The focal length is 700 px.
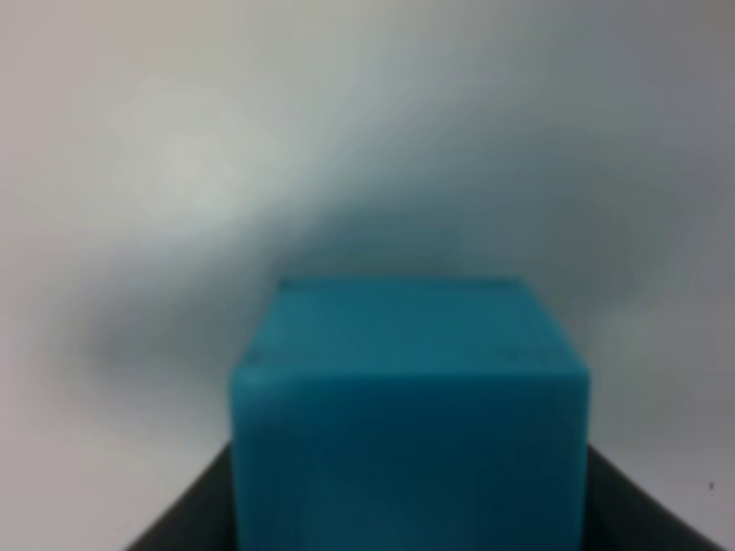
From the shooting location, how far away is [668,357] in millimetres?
133

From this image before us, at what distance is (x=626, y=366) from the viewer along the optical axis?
13.4 cm

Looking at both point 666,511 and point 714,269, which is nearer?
point 666,511

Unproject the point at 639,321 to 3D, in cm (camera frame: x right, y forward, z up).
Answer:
(5.0, 13.1, -0.8)

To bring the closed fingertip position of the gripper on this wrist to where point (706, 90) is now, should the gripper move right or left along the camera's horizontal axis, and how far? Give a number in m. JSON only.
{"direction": "right", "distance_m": 0.054}

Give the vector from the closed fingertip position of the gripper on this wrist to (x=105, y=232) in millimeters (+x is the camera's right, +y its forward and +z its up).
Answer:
(-49, 3, 38)

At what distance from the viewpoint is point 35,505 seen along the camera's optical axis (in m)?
0.140

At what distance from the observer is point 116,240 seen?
0.124m

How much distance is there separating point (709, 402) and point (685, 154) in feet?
0.160

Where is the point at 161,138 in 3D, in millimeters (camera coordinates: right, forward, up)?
(-35, 119, 23)

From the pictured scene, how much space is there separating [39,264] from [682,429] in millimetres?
124

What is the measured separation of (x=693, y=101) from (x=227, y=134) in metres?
0.079

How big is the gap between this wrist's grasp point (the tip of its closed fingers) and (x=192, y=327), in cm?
4.2

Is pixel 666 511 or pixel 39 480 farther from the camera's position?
pixel 39 480

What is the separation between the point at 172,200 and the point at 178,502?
5.0 cm

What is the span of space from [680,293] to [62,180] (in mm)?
111

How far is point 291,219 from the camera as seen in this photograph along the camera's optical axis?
12.4 centimetres

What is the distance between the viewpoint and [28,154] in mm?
119

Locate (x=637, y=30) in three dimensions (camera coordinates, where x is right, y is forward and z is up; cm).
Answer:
(4.4, 11.5, 4.0)

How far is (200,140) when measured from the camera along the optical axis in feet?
0.391

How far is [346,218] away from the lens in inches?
4.88

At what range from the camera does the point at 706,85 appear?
0.388 ft
